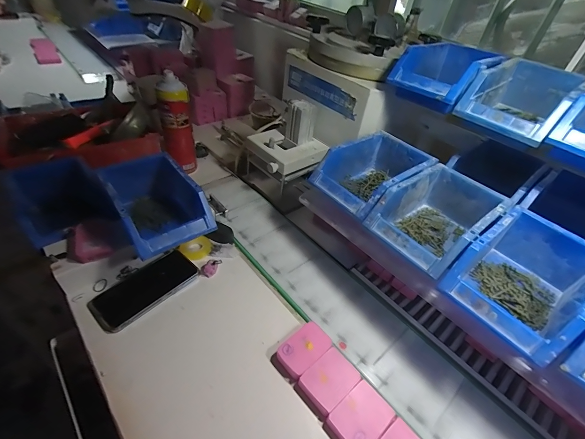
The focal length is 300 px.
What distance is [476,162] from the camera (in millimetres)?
572

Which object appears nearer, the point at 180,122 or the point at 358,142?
the point at 358,142

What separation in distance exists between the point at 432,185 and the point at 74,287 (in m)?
0.58

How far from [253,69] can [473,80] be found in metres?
0.86

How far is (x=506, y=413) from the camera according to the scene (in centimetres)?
38.9

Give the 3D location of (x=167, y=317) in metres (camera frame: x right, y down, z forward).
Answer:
(-0.182, 0.143, 0.442)

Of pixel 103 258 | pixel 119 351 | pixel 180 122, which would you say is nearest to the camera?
pixel 119 351

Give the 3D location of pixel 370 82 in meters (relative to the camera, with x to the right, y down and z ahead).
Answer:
(0.144, -0.252, 0.561)

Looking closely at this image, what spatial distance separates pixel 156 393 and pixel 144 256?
17.5 cm

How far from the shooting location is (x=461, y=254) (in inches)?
14.13

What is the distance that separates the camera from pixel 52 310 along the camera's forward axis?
0.61 metres

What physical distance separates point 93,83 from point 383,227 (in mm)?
1274

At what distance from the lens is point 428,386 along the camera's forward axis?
40.4cm

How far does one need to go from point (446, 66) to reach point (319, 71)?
0.816ft

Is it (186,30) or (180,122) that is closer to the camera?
(180,122)

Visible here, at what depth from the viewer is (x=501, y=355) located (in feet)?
1.14

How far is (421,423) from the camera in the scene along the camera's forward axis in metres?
0.37

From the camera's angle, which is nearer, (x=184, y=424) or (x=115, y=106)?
(x=184, y=424)

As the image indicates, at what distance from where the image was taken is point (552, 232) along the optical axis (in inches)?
15.64

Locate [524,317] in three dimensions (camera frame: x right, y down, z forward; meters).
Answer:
(0.282, 0.119, 0.368)

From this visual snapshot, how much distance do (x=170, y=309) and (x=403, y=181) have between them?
15.45 inches

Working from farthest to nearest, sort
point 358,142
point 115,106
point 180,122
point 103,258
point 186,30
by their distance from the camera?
point 186,30
point 115,106
point 180,122
point 358,142
point 103,258

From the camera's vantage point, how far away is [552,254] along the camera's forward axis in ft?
1.34
